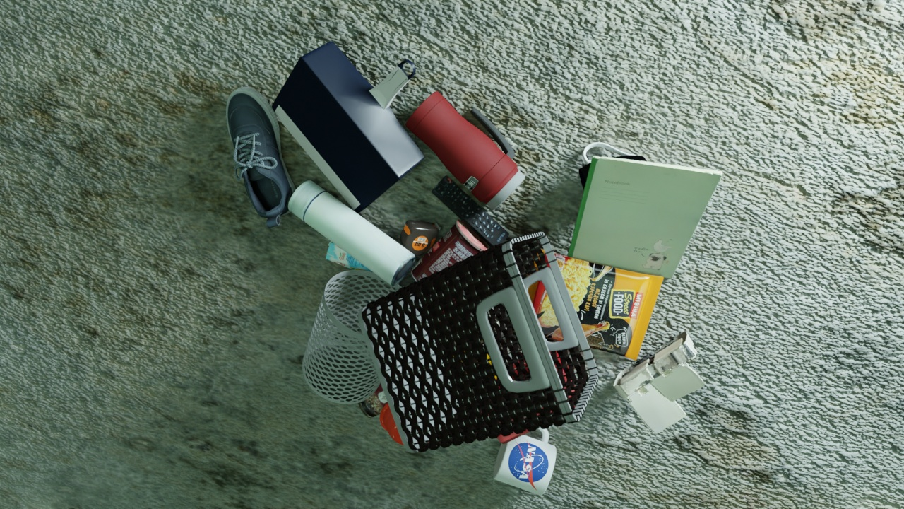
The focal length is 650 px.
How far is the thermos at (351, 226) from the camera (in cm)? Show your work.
Edges: (294, 190), (407, 273)
True size across the view ~ 23.8 cm
Apparent size = sqrt((407 - 294)**2 + (273 - 190)**2) = 140 px
Depth = focal length * true size / apparent size = 650 * 23.8 / 140 = 110.5 cm
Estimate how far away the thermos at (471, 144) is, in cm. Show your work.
Edges: (425, 99), (512, 192)
True size across the view ~ 20.7 cm
Apparent size = sqrt((512 - 425)**2 + (192 - 99)**2) = 127 px
Depth = focal length * true size / apparent size = 650 * 20.7 / 127 = 105.9 cm
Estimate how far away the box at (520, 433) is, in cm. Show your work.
Edges: (556, 366), (498, 440)
True size across the view ~ 16.3 cm
Apparent size = sqrt((556 - 498)**2 + (440 - 366)**2) = 94 px
Depth = focal length * true size / apparent size = 650 * 16.3 / 94 = 112.7 cm
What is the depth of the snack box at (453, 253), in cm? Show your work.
Edges: (465, 226), (414, 280)
True size across the view ~ 12.6 cm
Apparent size = sqrt((465 - 414)**2 + (280 - 226)**2) = 74 px
Depth = focal length * true size / apparent size = 650 * 12.6 / 74 = 110.7 cm
